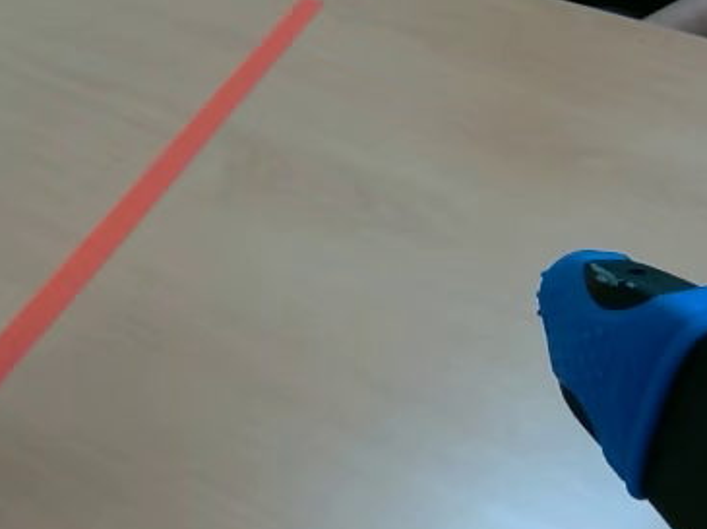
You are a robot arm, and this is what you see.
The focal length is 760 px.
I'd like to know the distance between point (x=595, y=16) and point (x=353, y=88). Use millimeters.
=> Roughly 223 millimeters
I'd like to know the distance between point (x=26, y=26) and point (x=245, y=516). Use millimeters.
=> Roughly 418 millimeters
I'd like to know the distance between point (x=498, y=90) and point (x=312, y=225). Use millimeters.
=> Roughly 189 millimeters
